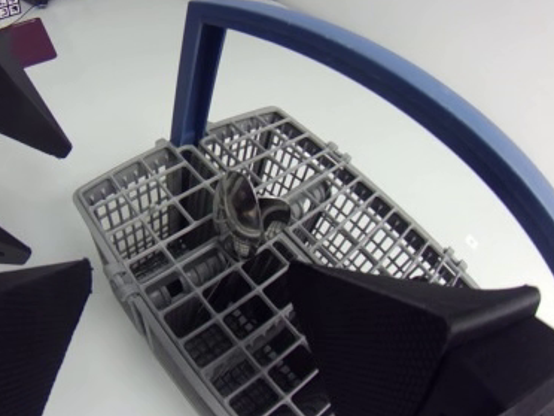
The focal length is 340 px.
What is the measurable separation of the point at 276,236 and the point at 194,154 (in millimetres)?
67

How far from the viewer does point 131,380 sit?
0.202 metres

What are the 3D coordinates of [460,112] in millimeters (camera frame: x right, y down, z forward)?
(50, -23, 77)

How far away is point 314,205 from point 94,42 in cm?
51.7

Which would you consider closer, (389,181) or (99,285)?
(99,285)

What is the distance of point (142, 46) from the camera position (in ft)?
1.582

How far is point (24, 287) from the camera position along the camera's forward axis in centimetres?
5.4

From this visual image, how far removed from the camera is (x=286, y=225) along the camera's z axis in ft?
0.536

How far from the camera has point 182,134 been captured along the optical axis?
0.174m

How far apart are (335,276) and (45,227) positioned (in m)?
0.275

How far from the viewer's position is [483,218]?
0.407 meters

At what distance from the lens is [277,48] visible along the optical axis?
56.4 centimetres

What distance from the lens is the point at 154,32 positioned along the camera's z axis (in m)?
0.525

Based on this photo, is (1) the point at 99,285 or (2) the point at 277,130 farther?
(1) the point at 99,285

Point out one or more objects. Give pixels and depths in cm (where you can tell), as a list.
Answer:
- grey lattice-grid basket (222,309)
- blue handle (194,72): 14.3 cm
- white table (103,94): 38.2 cm

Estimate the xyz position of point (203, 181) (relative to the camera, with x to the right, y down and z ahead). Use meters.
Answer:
(-0.038, -0.014, 0.172)

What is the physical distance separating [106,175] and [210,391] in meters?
0.117

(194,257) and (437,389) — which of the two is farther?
(194,257)
